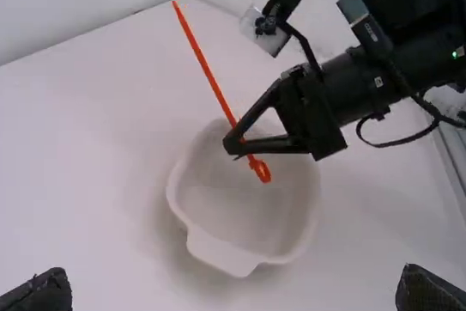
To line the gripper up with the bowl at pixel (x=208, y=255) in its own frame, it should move 19 mm left and 108 mm down.
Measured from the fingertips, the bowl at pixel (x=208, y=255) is 173 mm away.
